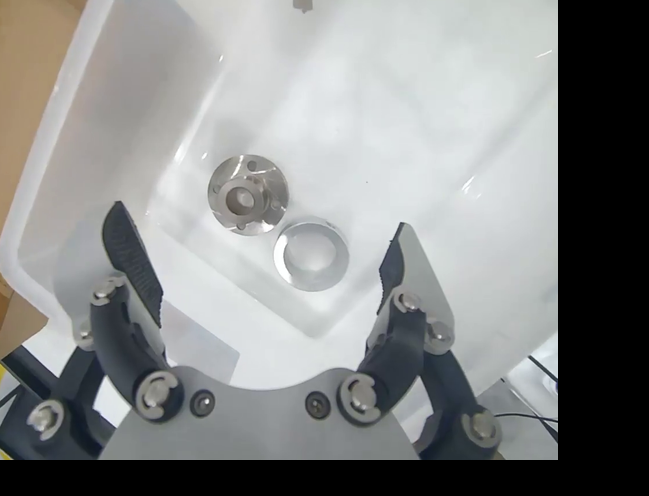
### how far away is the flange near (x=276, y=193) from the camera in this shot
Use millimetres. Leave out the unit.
179

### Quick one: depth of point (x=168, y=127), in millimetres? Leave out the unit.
174

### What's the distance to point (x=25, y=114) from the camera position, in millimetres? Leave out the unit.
192

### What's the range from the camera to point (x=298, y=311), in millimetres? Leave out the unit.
222

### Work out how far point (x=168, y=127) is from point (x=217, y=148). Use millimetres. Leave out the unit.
36

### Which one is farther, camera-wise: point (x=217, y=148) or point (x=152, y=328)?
point (x=217, y=148)

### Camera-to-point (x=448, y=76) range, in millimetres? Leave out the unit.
160

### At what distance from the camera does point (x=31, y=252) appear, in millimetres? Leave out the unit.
121

